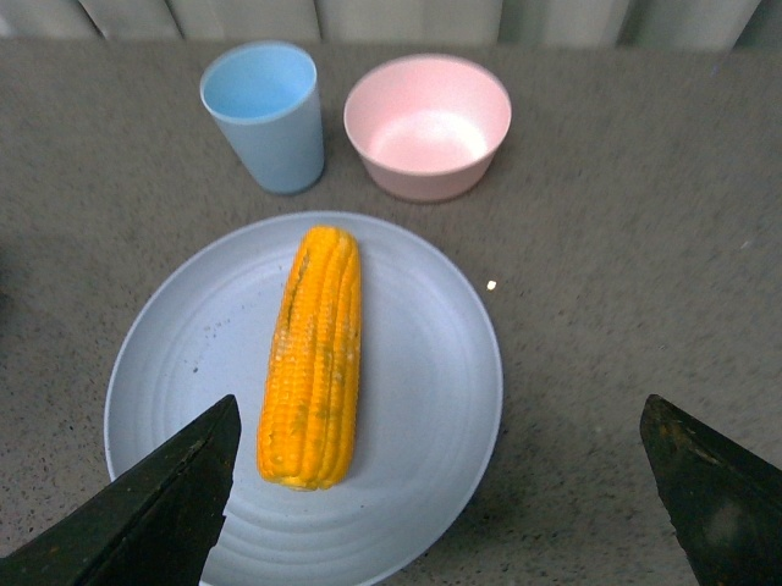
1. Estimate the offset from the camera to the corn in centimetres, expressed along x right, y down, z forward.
[-4.1, 5.7, 23.8]
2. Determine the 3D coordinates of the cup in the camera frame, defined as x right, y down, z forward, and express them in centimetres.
[-9.5, -15.1, 34.8]
